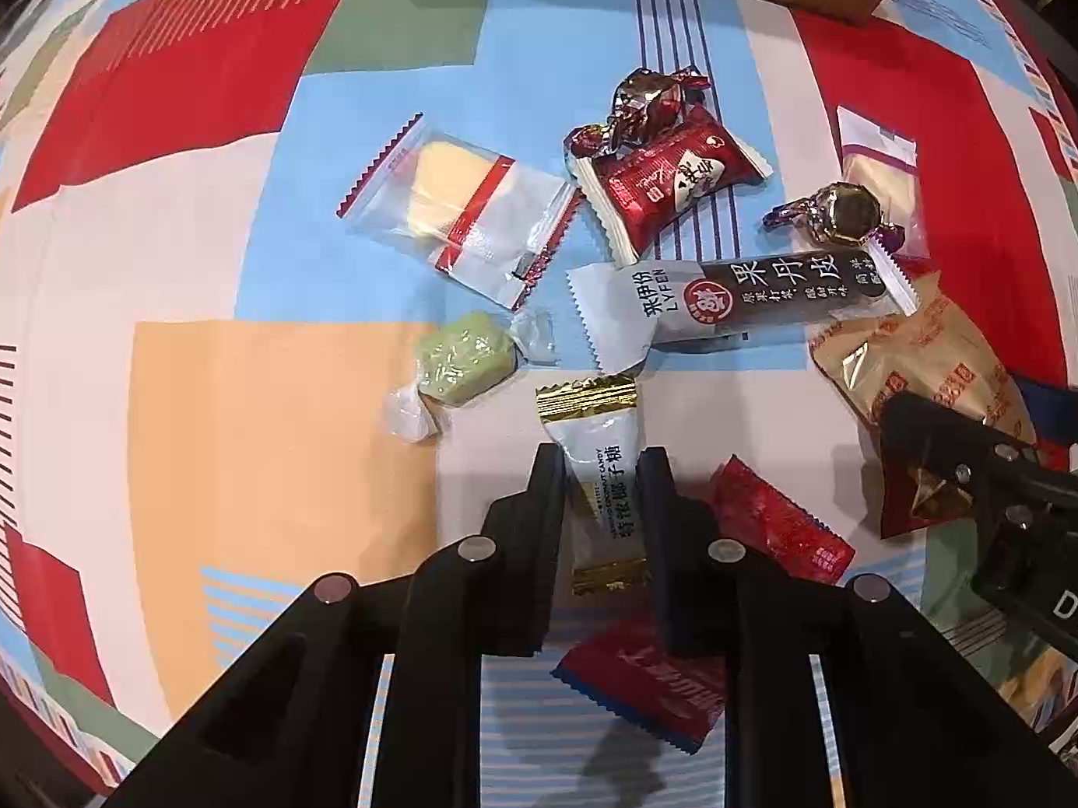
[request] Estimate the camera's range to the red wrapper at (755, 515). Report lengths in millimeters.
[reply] Looks like 115 mm.
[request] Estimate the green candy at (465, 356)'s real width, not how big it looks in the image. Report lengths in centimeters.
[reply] It measures about 2.7 cm.
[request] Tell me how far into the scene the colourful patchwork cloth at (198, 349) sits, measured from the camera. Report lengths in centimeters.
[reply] Approximately 11.7 cm.
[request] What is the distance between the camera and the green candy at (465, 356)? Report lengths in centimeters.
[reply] Looks like 12.1 cm.
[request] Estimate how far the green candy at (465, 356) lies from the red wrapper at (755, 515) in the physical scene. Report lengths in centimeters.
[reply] Looks like 8.6 cm.
